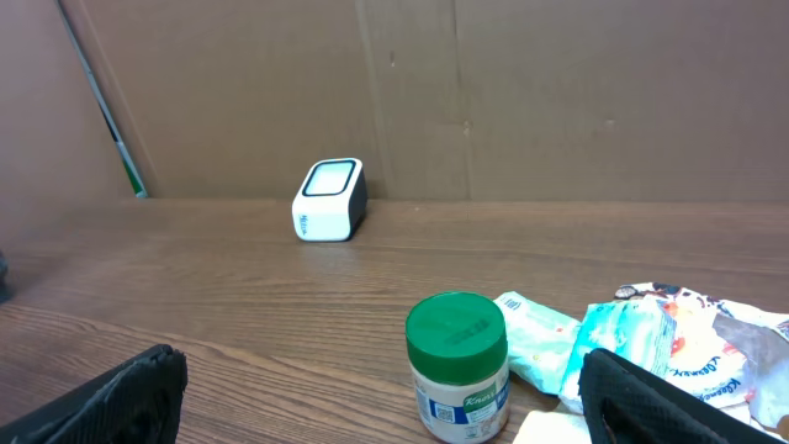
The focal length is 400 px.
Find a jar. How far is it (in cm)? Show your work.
Pixel: (456, 333)
Edges: (413, 374), (507, 361)
Apparent size = sqrt((507 - 413)**2 + (374 - 361)**2) = 95 px
Actual size ~ 6.0 cm
Distance = focal length * actual size / apparent size = 400 * 6.0 / 95 = 25.3 cm
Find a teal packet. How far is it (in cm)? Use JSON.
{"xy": [540, 328], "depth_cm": 32.4}
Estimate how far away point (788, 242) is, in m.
0.41
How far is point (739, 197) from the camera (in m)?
0.50
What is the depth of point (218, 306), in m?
0.47
